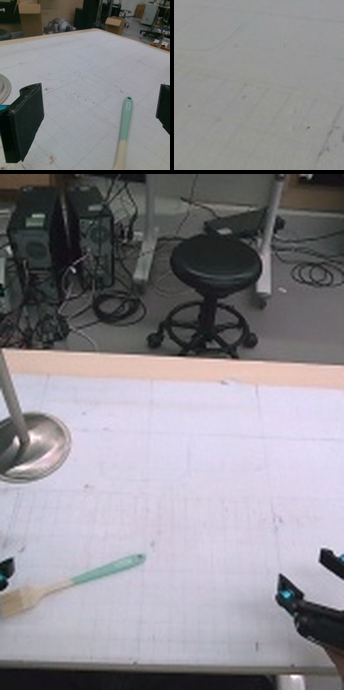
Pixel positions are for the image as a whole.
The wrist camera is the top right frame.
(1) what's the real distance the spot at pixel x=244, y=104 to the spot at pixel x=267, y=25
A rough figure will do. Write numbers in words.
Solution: one hundred thirty-seven millimetres
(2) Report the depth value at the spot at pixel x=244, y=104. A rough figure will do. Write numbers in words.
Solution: two hundred sixty-seven millimetres
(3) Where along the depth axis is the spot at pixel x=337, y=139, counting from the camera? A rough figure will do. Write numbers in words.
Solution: two hundred thirty-two millimetres
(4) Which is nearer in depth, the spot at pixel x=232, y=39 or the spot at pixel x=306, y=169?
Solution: the spot at pixel x=306, y=169
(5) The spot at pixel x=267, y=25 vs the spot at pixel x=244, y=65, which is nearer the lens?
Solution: the spot at pixel x=244, y=65
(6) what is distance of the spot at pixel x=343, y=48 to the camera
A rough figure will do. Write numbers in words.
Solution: three hundred twenty-eight millimetres
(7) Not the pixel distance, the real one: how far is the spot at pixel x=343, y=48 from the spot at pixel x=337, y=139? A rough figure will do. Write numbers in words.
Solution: one hundred twenty millimetres
